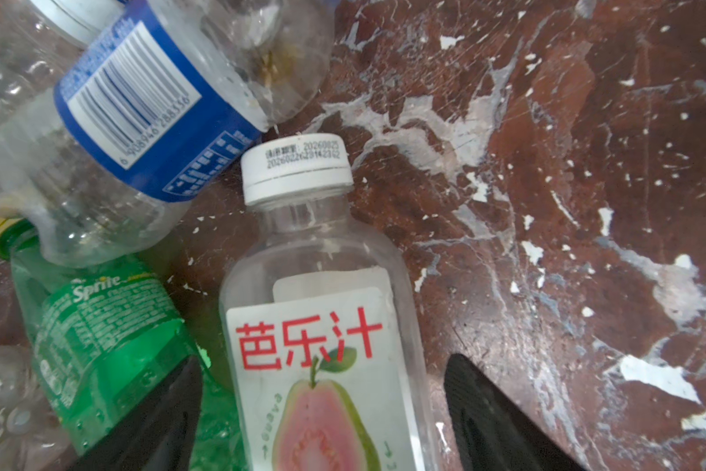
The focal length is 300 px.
### What distance separates the white cap near 299,163 from the camera in m? Answer in JSON.
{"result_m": 0.09}

### To get the tool pointing straight at the white cap near 299,163, which way do I go and by how much in m? Answer in JSON. Use signs: + is left and down.
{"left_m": 0.01, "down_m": -0.06}

### How far off are the gripper fingertips from the green bottle near 108,335 in m? Answer in JSON.
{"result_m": 0.08}

